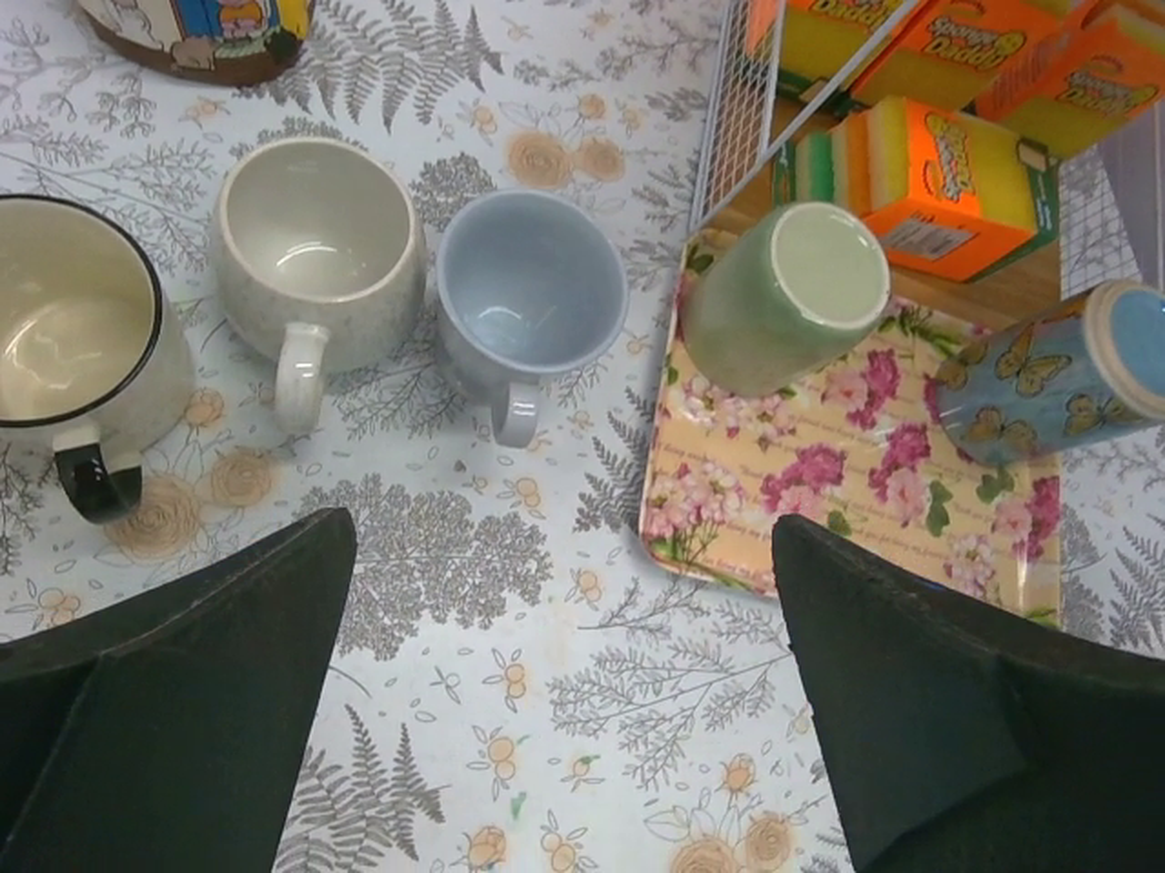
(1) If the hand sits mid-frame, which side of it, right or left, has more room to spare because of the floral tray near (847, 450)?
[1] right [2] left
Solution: [2]
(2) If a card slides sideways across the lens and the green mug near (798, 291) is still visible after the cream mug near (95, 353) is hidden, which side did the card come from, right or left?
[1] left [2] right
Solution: [1]
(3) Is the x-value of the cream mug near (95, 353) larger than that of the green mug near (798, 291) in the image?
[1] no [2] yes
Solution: [1]
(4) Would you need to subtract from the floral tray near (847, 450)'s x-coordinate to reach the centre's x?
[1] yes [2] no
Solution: [1]
